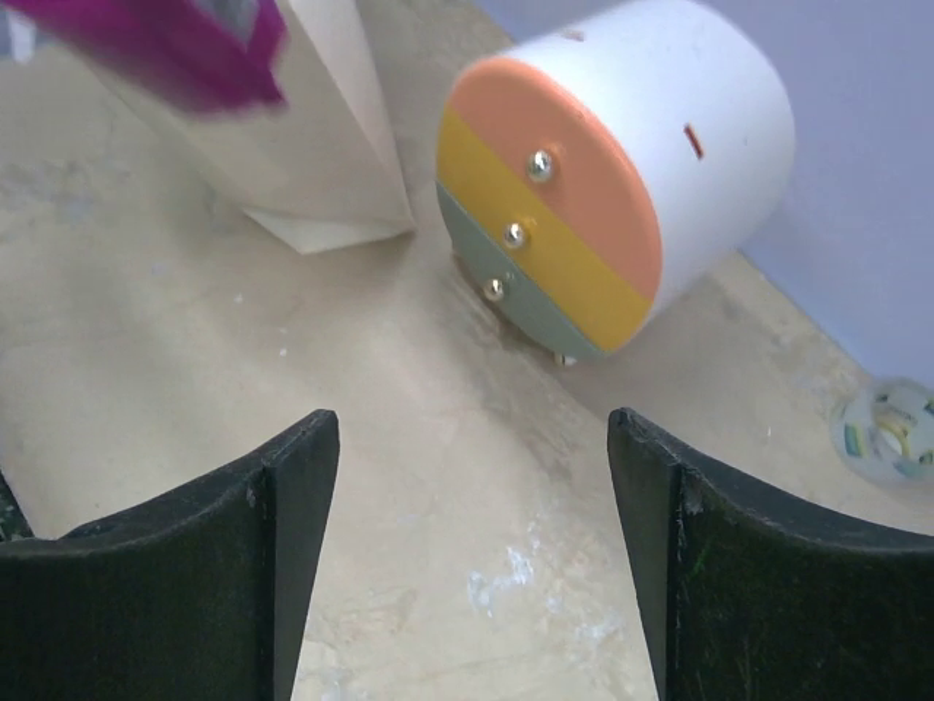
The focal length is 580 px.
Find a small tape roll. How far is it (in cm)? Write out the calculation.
Pixel: (880, 430)
Opposite edges: (882, 381), (882, 482)
Size in the image = 482 - 381 = 101 px
Actual size ≈ 9.8 cm
Distance from the camera = focal length × actual size / size in the image = 580 × 9.8 / 101 = 56.3 cm
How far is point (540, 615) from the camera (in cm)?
45.8
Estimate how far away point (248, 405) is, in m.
0.498
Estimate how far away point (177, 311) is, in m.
0.526
